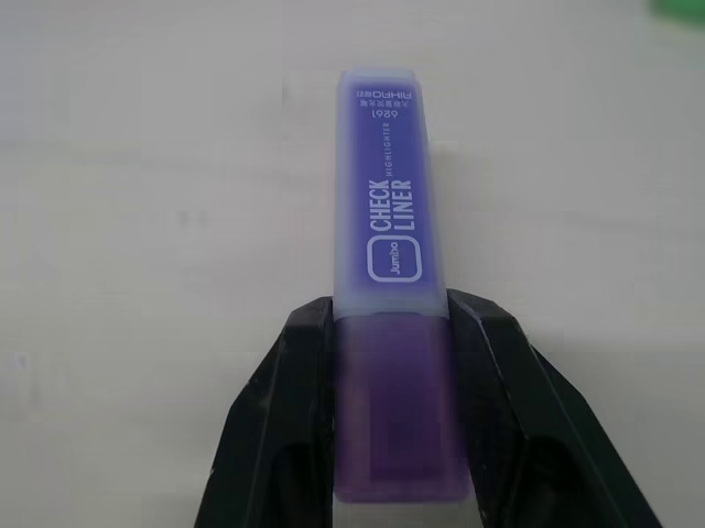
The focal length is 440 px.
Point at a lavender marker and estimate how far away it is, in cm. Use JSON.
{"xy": [398, 437], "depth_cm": 7.7}
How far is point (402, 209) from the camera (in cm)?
9.9
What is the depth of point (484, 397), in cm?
7.0
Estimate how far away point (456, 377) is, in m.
0.083
